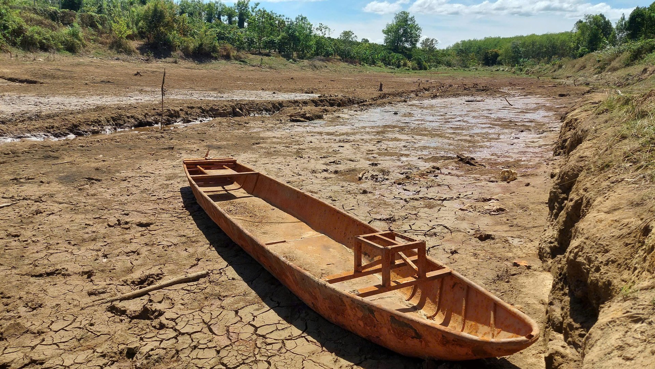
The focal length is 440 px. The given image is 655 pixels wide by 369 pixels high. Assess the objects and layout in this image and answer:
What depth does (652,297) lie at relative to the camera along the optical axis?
2336 mm

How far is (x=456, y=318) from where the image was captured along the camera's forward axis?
3.57 m

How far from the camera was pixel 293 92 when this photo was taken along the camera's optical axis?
21203 mm

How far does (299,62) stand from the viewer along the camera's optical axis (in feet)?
122

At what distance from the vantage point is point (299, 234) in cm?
579

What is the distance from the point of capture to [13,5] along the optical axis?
26984mm

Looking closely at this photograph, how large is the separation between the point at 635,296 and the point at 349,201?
4.98m

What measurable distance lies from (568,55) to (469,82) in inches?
1078

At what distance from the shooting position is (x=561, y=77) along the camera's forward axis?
131 ft

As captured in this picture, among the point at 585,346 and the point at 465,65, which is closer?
the point at 585,346

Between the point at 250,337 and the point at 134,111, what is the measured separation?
10.9 metres

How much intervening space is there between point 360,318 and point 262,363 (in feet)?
2.85

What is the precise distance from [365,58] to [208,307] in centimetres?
4826

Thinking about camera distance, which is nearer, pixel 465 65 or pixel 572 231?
pixel 572 231

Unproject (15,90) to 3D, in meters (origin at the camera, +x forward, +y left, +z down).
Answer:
(13.64, 9.74, -2.94)

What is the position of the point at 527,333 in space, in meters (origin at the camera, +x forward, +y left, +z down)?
(2.87, -1.32, 0.98)

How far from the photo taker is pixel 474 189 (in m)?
7.81

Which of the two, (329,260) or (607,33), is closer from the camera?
(329,260)

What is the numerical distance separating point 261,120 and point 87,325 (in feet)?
36.3

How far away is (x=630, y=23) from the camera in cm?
3675

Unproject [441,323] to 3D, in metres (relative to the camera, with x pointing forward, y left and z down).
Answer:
(3.63, -0.95, 1.16)

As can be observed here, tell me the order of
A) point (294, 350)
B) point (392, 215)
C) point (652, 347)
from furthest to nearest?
point (392, 215) > point (294, 350) > point (652, 347)

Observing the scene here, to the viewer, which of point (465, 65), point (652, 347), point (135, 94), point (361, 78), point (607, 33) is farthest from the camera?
point (465, 65)
